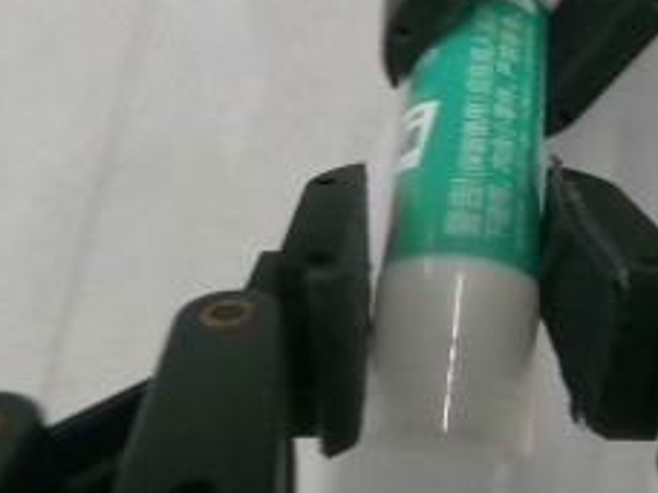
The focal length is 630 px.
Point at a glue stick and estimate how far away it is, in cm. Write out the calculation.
Pixel: (457, 309)
Endpoints: (393, 185), (537, 196)
Apparent size = sqrt((537 - 393)**2 + (196 - 185)**2) = 144 px
Physical size ~ 2.1 cm
Distance from the camera = focal length * physical size / apparent size = 630 * 2.1 / 144 = 9.2 cm
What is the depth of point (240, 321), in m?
0.072
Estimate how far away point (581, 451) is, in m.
0.161
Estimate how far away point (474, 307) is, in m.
0.084
